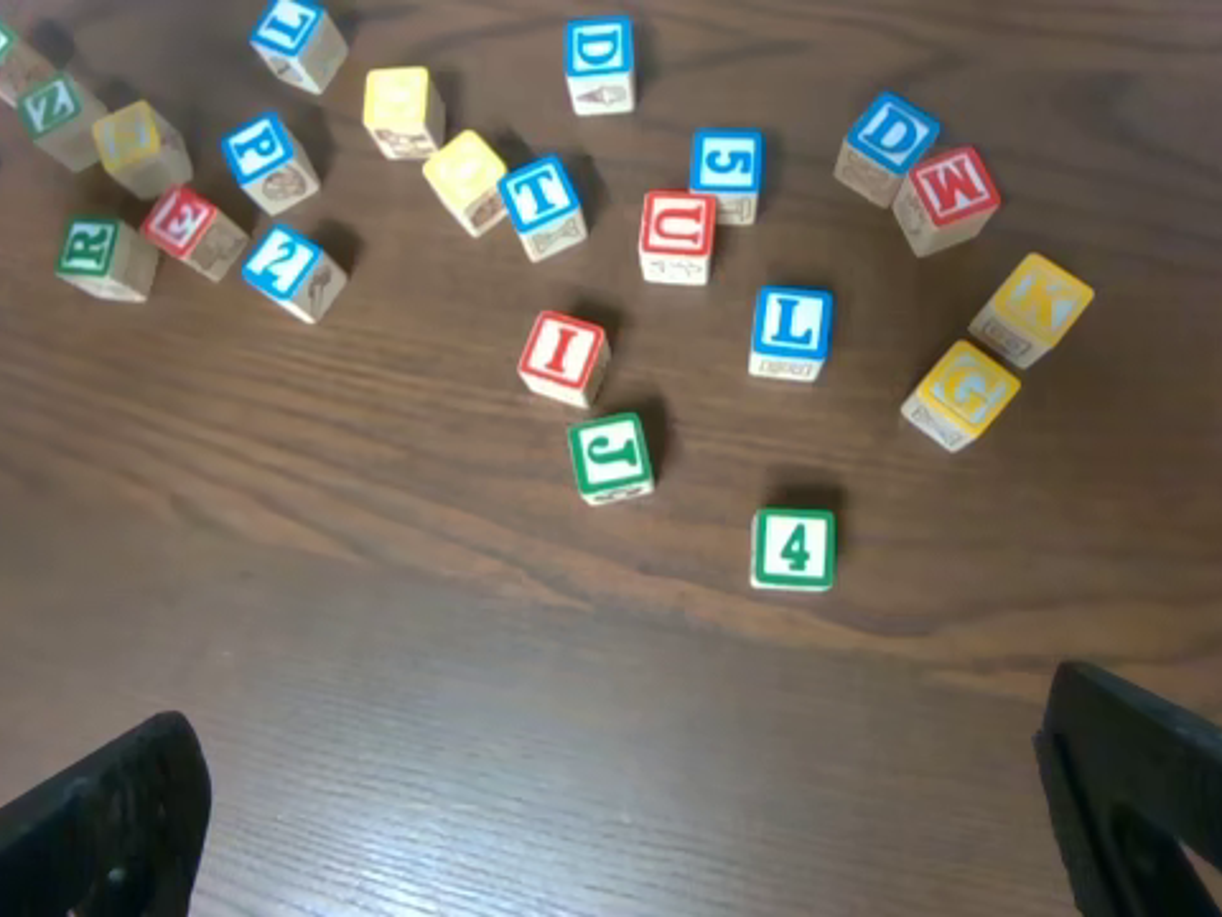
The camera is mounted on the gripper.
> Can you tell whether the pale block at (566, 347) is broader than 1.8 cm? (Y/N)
Y
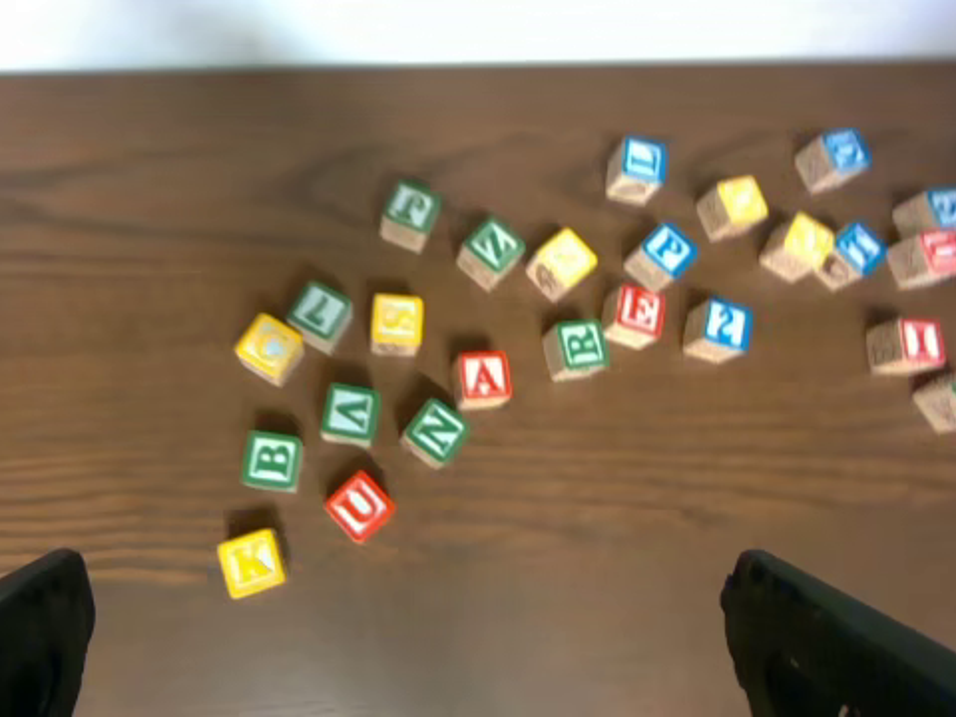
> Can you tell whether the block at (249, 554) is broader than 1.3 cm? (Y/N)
Y
